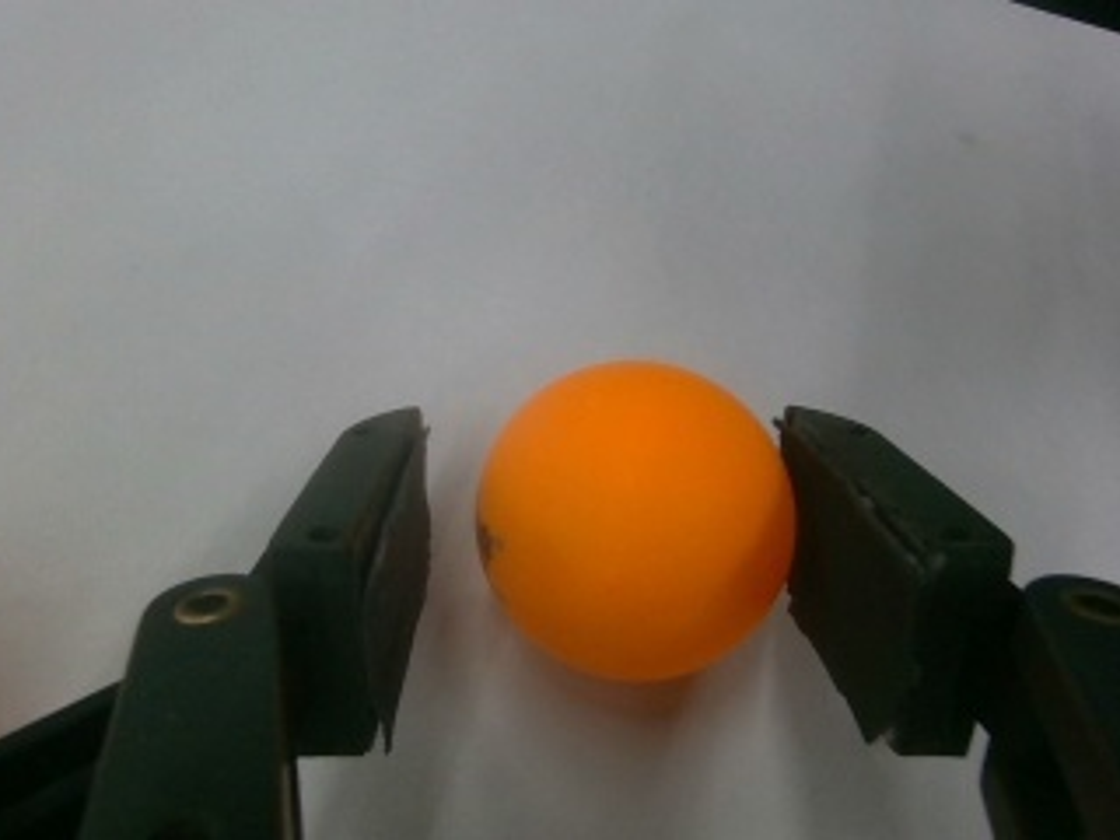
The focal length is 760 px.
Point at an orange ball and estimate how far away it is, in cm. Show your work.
Location: (635, 491)
Endpoints: (635, 362), (635, 680)
Size in the image = 680 - 362 = 318 px
Physical size ~ 3.3 cm
Depth = focal length * physical size / size in the image = 760 * 3.3 / 318 = 7.9 cm
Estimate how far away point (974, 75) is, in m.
0.21
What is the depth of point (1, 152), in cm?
15.3
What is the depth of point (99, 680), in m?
0.10
